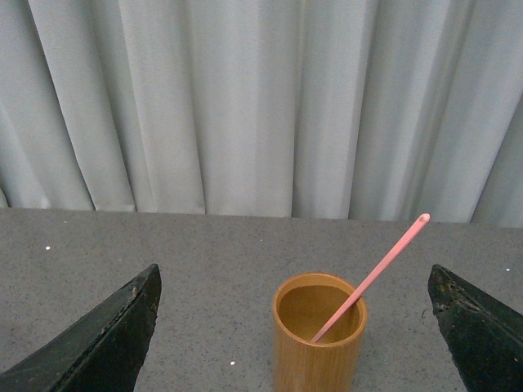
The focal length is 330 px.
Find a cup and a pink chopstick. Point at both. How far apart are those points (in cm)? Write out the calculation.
Cup: pixel (322, 367), depth ~ 26.9 cm
Pink chopstick: pixel (422, 220), depth ~ 24.9 cm
Gap across the image ~ 14.3 cm
Depth gap = 26.9 - 24.9 = 2.0 cm
Distance = sqrt(gap across the image**2 + depth gap**2) = sqrt(14.3**2 + 2.0**2) = 14.4 cm
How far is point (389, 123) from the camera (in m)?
0.574
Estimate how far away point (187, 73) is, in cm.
51.4
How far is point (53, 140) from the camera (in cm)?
57.5
